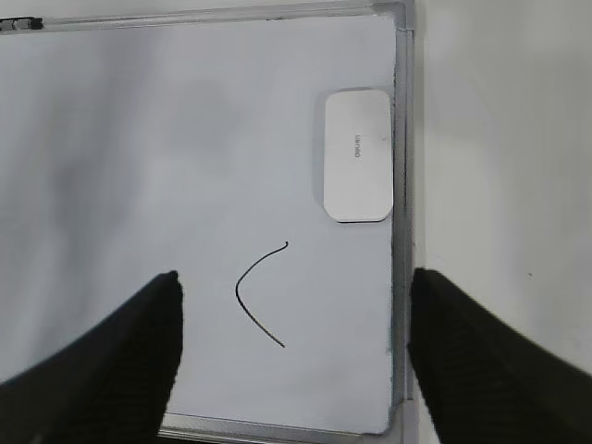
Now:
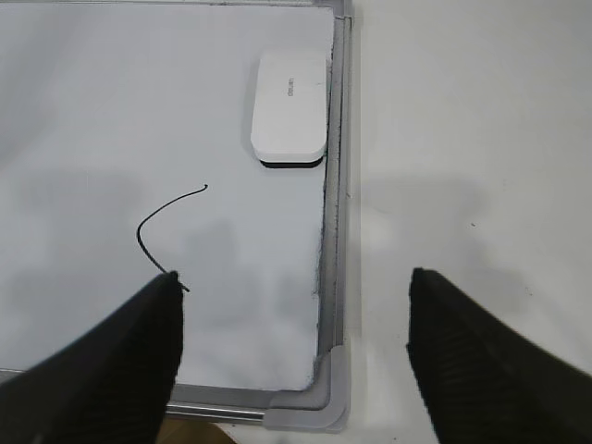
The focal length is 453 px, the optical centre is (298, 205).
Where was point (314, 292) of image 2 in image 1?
[388, 349]
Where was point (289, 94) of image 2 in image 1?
[357, 155]
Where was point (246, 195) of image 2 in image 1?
[322, 252]
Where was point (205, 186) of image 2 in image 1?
[286, 243]
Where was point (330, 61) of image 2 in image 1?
[393, 91]
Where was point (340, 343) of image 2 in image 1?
[411, 398]
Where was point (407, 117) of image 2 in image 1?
[471, 157]
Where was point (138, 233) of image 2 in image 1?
[236, 292]
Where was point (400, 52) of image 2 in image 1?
[465, 72]
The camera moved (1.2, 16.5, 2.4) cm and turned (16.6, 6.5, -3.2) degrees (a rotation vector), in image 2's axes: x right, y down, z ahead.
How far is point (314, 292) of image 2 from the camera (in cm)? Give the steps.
In image 1: (388, 349)
Lens distortion: small
With the camera's turn undone = (388, 349) rotated by (-16.6, -6.5, 3.2) degrees = (332, 514)
Disparity in y = 514 - 292 = 222 px
Pixels from centre = 514 - 205 = 309 px
Depth = (focal length · move down - pixels from centre · move ahead) / disparity = (453 · 16.5 - 309 · 2.4) / 222 = (7474.5 - 741.6) / 222 = 6732.9 / 222 = 30.3 cm
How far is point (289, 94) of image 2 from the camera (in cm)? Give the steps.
In image 1: (357, 155)
Lens distortion: small
With the camera's turn undone = (357, 155) rotated by (-16.6, -6.5, 3.2) degrees = (304, 289)
Disparity in y = 289 - 94 = 195 px
Pixels from centre = 289 - 205 = 84 px
Depth = (focal length · move down - pixels from centre · move ahead) / disparity = (453 · 16.5 - 84 · 2.4) / 195 = (7474.5 - 201.6) / 195 = 7272.9 / 195 = 37.3 cm
